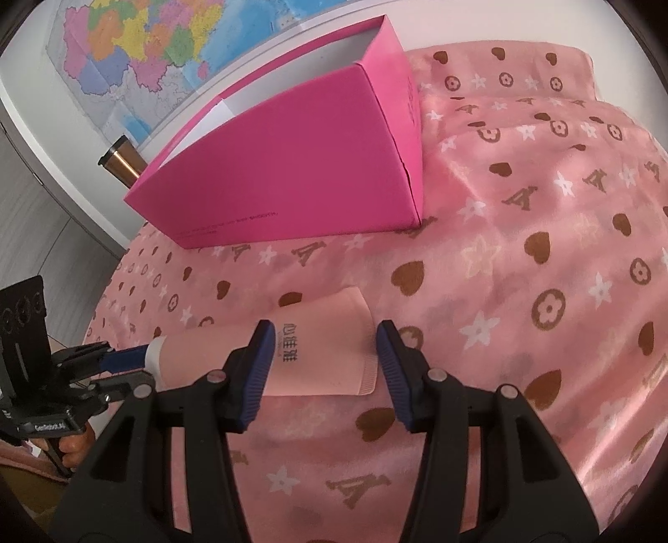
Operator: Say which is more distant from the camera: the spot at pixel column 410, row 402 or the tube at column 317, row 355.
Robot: tube at column 317, row 355
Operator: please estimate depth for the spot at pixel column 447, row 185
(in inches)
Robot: 6.1
